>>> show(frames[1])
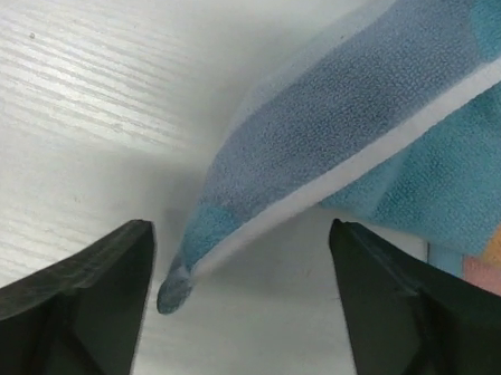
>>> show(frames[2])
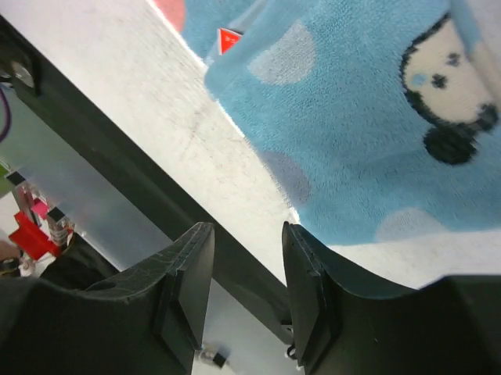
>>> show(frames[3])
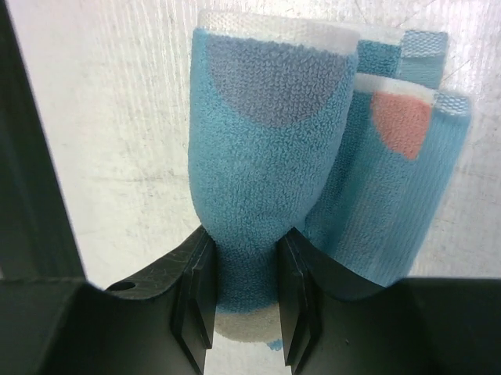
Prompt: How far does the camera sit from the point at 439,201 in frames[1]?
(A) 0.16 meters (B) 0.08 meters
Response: (A) 0.16 meters

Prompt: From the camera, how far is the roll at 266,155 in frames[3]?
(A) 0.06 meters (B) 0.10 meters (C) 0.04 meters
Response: (B) 0.10 meters

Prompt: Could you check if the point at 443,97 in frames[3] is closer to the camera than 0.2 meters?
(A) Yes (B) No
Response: (A) Yes

